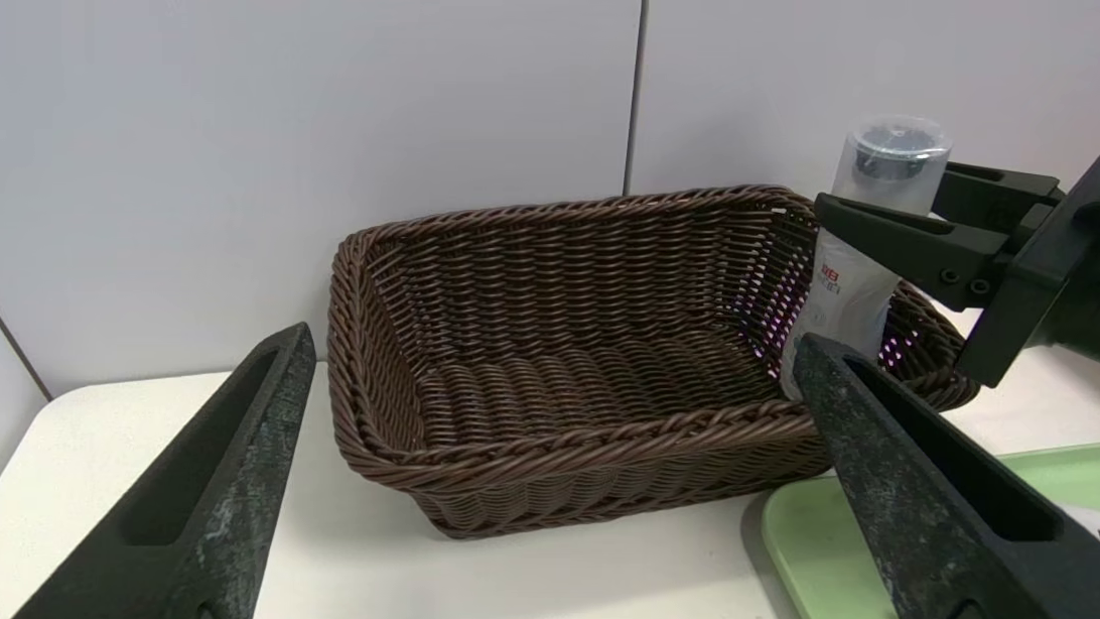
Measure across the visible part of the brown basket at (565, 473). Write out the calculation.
Actual span: about 18.9 cm
Edges: (563, 204), (592, 520)
Span in the image = sqrt((592 - 563)^2 + (520 - 204)^2) = 317 px
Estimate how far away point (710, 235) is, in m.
0.42
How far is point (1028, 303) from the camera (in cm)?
21.0
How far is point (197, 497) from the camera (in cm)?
8.0
